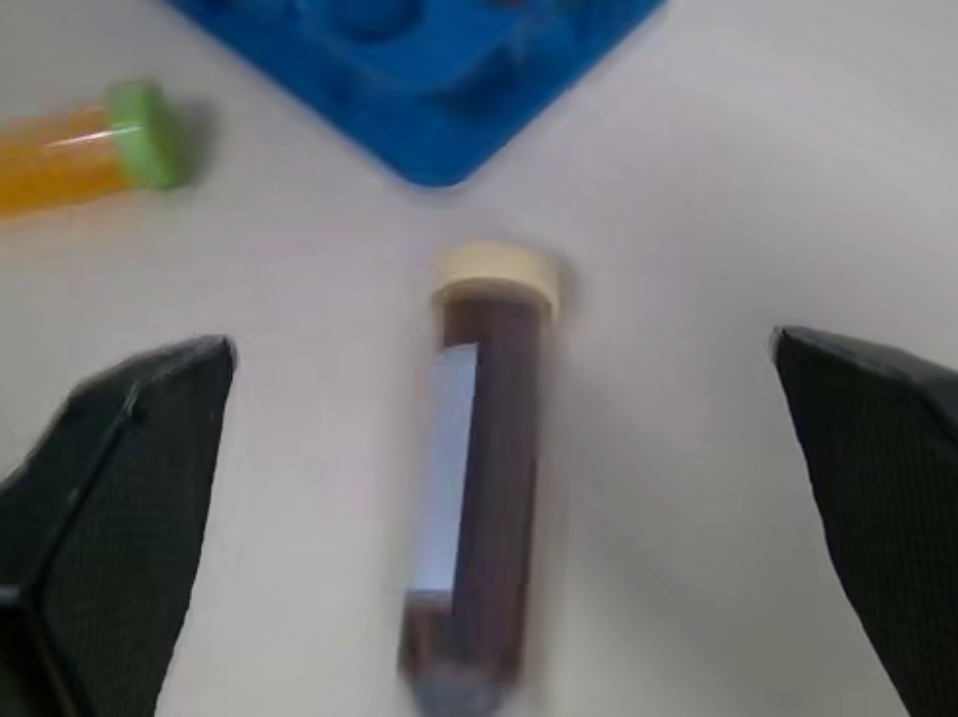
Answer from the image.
Question: Pushing the green cap @ (x=141, y=118) from its left side in the image, would it travel toward the middle or the edge of the photo?
(1) the middle (2) the edge
Answer: (1) the middle

Question: Is the claim 'the green cap @ (x=141, y=118) is not on the right side of the photo' correct?
(1) no (2) yes
Answer: (2) yes

